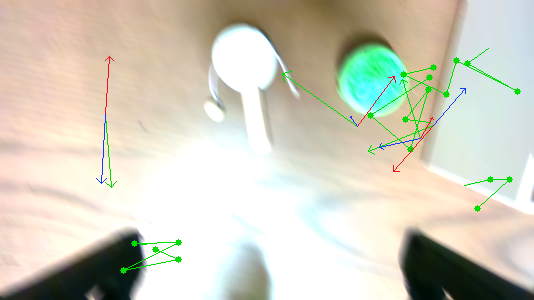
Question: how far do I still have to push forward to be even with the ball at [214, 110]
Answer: 6.2 inches

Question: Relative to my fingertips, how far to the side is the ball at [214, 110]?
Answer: 1.8 inches to the left

